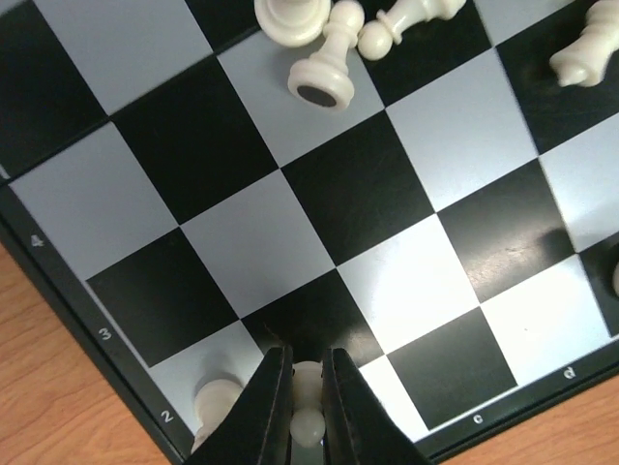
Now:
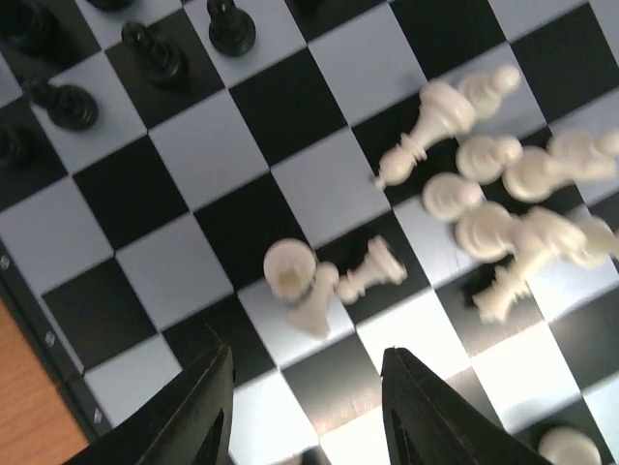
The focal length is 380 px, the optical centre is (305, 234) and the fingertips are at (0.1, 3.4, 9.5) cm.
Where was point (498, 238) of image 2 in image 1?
out of view
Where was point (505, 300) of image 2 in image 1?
[606, 48]
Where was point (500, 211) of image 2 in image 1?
out of view
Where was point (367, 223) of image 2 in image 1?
out of view
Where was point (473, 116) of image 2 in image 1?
out of view
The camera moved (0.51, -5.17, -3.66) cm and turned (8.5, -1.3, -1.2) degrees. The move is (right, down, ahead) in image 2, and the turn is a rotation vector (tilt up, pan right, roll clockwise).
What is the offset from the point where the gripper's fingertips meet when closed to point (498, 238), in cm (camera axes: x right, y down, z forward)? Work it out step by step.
Same point in image 1: out of view, so can't triangulate
Depth by eye: about 11.6 cm
Right of the camera = (x - centre x) * depth / focal length = (498 - 305) * 11.6 / 380 = 5.9 cm
Down from the camera = (y - centre y) * depth / focal length = (238 - 234) * 11.6 / 380 = 0.1 cm
From the fingertips = (right, down, depth) - fingertips = (5.9, 0.1, 11.6) - (0.1, 3.4, 9.5) = (5.8, -3.3, 2.1) cm
Between the fingers? no
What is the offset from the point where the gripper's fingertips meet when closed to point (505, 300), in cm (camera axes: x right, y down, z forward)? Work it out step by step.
Same point in image 1: (606, 48)
Lens distortion: small
Corrected for the turn = (606, 48) rotated by (-8.5, 1.3, 1.2) degrees = (605, 117)
Parallax in y = 117 - 300 = -183 px
Pixels from centre = 117 - 234 = -117 px
Depth = (focal length * move down - pixels from centre * move ahead) / parallax = (380 * (-5.17) - (-117) * (-3.66)) / (-183) = (-1964.6 - 428.22) / (-183) = -2392.82 / (-183) = 13.1 cm
Right of the camera = (x - centre x) * depth / focal length = (505 - 305) * 13.1 / 380 = 6.9 cm
Down from the camera = (y - centre y) * depth / focal length = (300 - 234) * 13.1 / 380 = 2.3 cm
From the fingertips = (right, down, depth) - fingertips = (6.9, 2.3, 13.1) - (0.1, 3.4, 9.5) = (6.8, -1.1, 3.6) cm
Between the fingers? no
